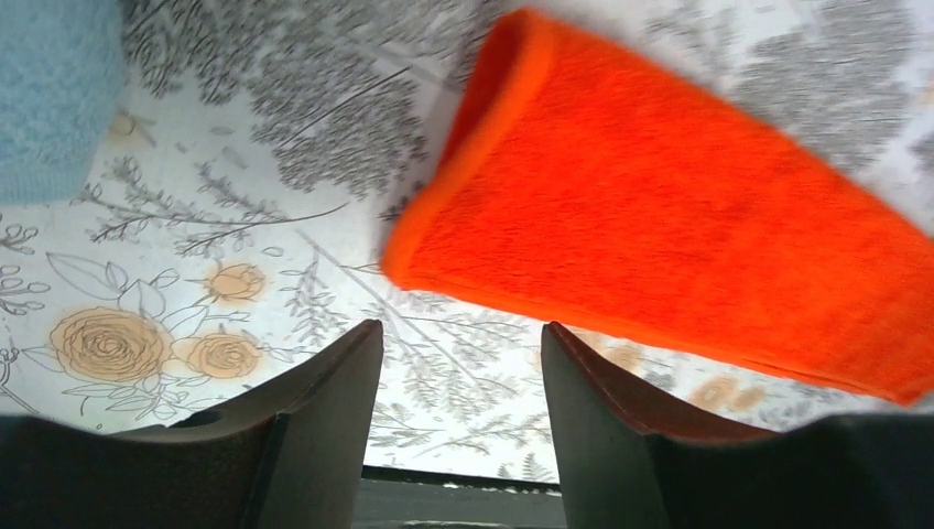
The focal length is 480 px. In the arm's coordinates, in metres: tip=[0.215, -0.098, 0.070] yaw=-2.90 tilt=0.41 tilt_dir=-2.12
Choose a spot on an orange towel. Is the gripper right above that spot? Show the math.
Orange towel: at (623, 214)
Going straight down, the gripper lands at: (424, 247)
Gap right in the picture ≈ 0.093 m
Gap up in the picture ≈ 0.000 m
Picture right, in the arm's axes = (cos(yaw), sin(yaw)) = (cos(-2.90), sin(-2.90)) = (-0.971, -0.239)
Picture up, in the arm's axes = (-sin(yaw), cos(yaw)) = (0.239, -0.971)
Move = gap right × picture right + gap up × picture up = 0.093 × (-0.971, -0.239) + 0.000 × (0.239, -0.971) = (-0.090, -0.022) m
Target = tip + move = (0.215, -0.098) + (-0.090, -0.022) = (0.125, -0.120) m
Distance to move = √((-0.090)² + (-0.022)²) = 0.093 m
Lined up (within 0.02 m)? 0.093 ≥ 0.02, so no
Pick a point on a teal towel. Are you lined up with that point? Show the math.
Teal towel: at (60, 33)
Going straight down, the gripper lands at: (424, 247)
Gap right in the picture ≈ -0.084 m
Gap up in the picture ≈ 0.085 m
Picture right, in the arm's axes = (cos(yaw), sin(yaw)) = (cos(-2.90), sin(-2.90)) = (-0.971, -0.239)
Picture up, in the arm's axes = (-sin(yaw), cos(yaw)) = (0.239, -0.971)
Move = gap right × picture right + gap up × picture up = -0.084 × (-0.971, -0.239) + 0.085 × (0.239, -0.971) = (0.102, -0.062) m
Target = tip + move = (0.215, -0.098) + (0.102, -0.062) = (0.317, -0.160) m
Distance to move = √(0.102² + (-0.062)²) = 0.119 m
Lined up (within 0.02 m)? 0.119 ≥ 0.02, so no
